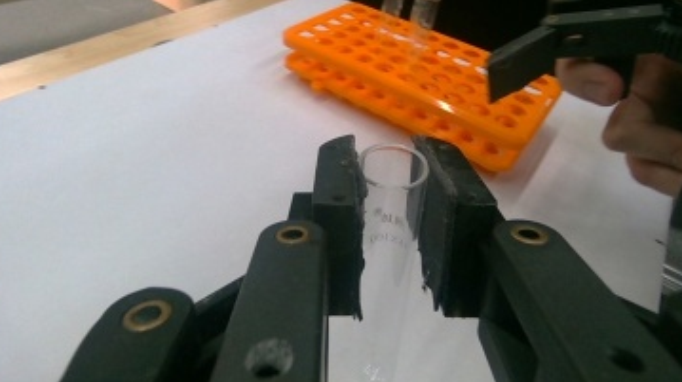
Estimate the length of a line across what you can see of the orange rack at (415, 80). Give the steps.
Actual size ≈ 24.0 cm
Edge pixels: (287, 30), (536, 130)
Size in the image = √((536 − 287)² + (130 − 30)²) = 268 px
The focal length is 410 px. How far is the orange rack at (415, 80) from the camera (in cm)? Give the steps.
Depth = focal length × actual size / size in the image = 410 × 24.0 / 268 = 36.7 cm
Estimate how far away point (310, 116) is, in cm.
37.9
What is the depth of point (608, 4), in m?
0.212
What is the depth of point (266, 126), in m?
0.363
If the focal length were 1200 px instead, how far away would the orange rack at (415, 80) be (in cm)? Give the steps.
Depth = focal length × actual size / size in the image = 1200 × 24.0 / 268 = 107.5 cm
